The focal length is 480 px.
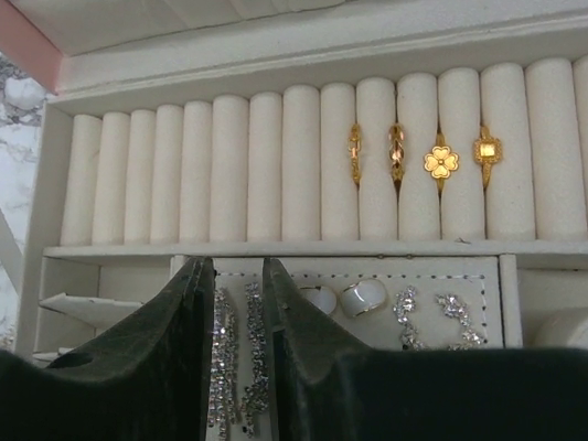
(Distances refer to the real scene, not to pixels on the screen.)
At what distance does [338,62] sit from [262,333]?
0.310ft

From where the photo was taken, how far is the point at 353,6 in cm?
16.4

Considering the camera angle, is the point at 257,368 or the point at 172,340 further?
the point at 257,368

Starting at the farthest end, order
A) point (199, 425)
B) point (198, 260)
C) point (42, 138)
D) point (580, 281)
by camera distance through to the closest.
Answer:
point (42, 138), point (580, 281), point (198, 260), point (199, 425)

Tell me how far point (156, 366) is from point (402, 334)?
9.4 cm

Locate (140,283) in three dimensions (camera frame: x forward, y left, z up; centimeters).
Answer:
(20.7, 6.8, -2.8)

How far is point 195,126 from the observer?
18.7 cm

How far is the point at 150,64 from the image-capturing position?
18.4 centimetres

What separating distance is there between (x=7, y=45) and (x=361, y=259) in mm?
154

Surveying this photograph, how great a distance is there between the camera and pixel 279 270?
0.131m

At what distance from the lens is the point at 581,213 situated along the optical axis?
145 millimetres

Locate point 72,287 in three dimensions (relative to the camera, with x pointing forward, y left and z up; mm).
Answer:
(198, 95, -29)

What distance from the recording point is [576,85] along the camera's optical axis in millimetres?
153

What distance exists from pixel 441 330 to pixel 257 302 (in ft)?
0.189

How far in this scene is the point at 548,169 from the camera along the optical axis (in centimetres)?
14.9

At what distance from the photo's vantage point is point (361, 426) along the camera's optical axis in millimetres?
31

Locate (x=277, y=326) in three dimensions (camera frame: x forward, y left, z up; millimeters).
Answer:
(92, 3, -20)

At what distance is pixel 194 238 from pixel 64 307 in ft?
0.203

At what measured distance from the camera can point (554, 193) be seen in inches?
5.81

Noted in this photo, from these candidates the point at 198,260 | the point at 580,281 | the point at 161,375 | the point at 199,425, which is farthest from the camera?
the point at 580,281

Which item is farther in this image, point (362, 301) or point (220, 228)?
point (220, 228)

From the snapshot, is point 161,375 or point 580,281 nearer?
point 161,375
